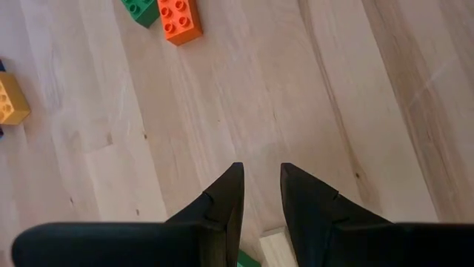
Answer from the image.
Exercise: find the lateral displacement from the fingertips to the green block at (x=144, y=15). Report lengths in inches. Format: JSON Count right as positive.
Answer: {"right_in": -4.2}
Exercise: find the lateral displacement from the fingertips to the yellow block at (x=15, y=110). Report lengths in inches. Format: JSON Count right as positive.
Answer: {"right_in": -11.6}
The distance from the gripper fingertips to the orange block at (x=188, y=33) is what? Report lengths in inches. Format: JSON
Answer: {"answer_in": 6.9}
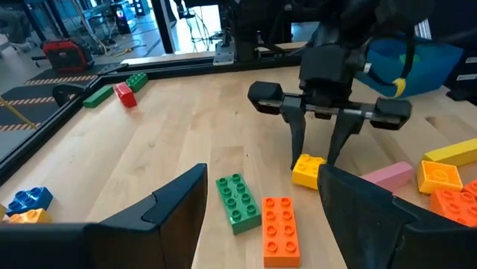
Exercise: find the lateral displacement from the fingertips to the small yellow brick at (x=305, y=169). Report lengths in inches. Format: JSON Count right as positive.
Answer: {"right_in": 2.6}
Exercise: find the lateral displacement from the fingertips to the small orange square block at (x=452, y=204). Report lengths in inches. Format: JSON Positive means right.
Answer: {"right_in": 7.4}
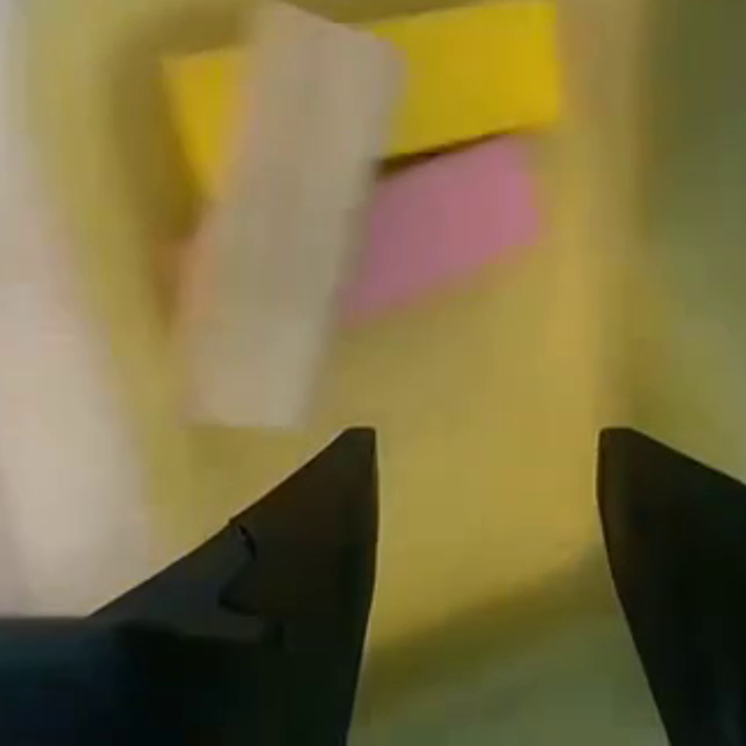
Exercise: find the lateral displacement from the fingertips to the yellow tray at (x=663, y=325). Report lengths in inches. Format: JSON Use signs: + is right.
Answer: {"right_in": 2.0}
